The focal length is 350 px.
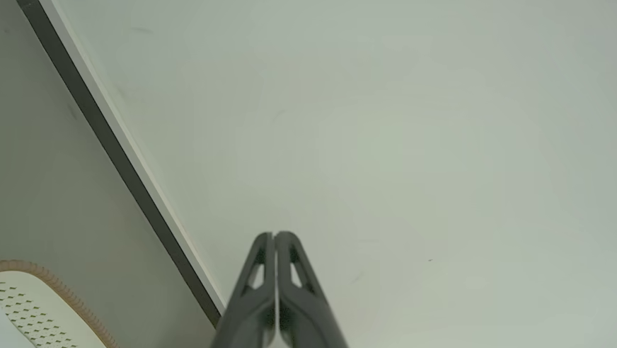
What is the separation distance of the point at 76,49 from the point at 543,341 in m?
1.216

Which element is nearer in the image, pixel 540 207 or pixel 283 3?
pixel 283 3

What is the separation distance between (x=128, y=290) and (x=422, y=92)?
2.168 ft

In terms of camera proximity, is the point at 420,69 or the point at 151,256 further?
the point at 151,256

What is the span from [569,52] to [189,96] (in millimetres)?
617

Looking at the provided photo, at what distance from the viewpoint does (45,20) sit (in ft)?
1.868

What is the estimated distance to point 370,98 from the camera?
62.5 cm

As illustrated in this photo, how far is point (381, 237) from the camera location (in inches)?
29.61

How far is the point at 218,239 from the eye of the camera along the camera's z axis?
773 millimetres

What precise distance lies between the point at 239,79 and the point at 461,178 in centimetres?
44.8

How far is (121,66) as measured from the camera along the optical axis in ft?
1.999

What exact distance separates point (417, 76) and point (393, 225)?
0.295 meters

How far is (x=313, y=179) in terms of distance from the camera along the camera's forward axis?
0.698 metres

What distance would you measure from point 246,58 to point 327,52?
0.134m

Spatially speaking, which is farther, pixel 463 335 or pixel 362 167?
pixel 463 335

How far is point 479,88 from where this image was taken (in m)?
0.614

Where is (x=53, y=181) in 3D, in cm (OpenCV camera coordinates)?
(-42.9, 0.9, 53.5)

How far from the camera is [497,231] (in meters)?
0.733

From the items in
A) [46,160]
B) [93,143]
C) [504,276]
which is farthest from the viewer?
[504,276]

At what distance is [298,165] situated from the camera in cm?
68.5

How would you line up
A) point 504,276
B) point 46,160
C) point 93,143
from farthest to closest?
point 504,276 > point 93,143 > point 46,160

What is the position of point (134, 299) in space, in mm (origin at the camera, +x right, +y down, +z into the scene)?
(-353, 254, 646)

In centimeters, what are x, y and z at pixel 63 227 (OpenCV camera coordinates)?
(-41.3, 8.8, 53.1)
